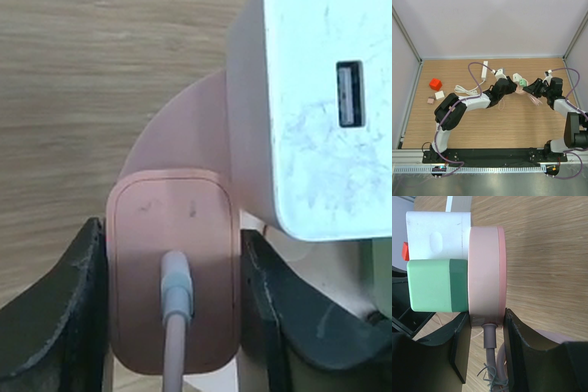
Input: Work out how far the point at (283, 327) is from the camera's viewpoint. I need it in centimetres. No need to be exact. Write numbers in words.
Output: Nine centimetres
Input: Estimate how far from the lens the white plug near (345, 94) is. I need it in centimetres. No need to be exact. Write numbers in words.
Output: Eleven centimetres
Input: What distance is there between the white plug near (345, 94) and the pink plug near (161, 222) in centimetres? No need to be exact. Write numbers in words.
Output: Five centimetres
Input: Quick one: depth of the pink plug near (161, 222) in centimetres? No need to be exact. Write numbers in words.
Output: Thirteen centimetres
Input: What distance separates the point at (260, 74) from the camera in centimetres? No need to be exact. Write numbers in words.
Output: Eleven centimetres
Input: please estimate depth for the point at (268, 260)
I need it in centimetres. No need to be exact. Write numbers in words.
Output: Twelve centimetres
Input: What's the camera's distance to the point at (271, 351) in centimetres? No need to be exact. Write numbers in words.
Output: Nine centimetres
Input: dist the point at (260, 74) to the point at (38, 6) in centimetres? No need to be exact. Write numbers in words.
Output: Nineteen centimetres
